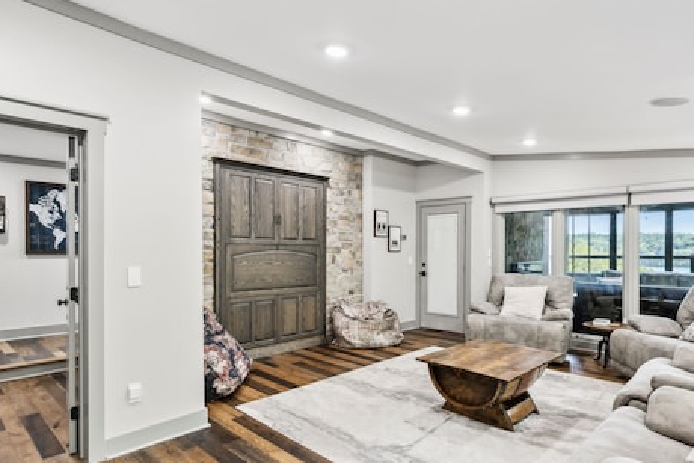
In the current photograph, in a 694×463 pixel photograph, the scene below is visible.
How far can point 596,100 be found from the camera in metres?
3.77

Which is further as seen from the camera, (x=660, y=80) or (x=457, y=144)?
(x=457, y=144)

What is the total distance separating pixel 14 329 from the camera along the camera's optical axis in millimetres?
5625

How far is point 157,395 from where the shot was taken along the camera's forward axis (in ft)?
9.28

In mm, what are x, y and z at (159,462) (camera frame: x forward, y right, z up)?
(2563, -1114, -1371)

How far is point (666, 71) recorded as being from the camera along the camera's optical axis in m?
3.12

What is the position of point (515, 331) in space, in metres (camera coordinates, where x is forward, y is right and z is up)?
(5.20, 1.96, -1.17)

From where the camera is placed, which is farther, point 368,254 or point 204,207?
point 368,254

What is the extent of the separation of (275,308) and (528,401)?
2999 millimetres

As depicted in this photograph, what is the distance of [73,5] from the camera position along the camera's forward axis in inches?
101

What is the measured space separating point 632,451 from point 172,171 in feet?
9.53

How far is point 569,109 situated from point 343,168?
2.93m

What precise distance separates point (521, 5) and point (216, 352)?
336cm

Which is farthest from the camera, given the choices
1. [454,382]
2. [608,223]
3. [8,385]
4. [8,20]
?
[608,223]

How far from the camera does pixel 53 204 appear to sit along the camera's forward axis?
600 centimetres

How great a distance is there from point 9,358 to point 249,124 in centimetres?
357

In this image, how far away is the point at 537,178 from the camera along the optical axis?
6.10 m

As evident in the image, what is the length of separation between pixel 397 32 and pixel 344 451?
2.59 meters

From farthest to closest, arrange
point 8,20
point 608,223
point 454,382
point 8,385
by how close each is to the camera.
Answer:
point 608,223 → point 8,385 → point 454,382 → point 8,20

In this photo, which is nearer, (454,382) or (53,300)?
(454,382)

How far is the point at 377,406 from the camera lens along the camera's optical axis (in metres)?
3.50

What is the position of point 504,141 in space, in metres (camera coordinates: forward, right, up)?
(5.43, 1.86, 1.05)

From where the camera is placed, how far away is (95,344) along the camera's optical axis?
2568 mm
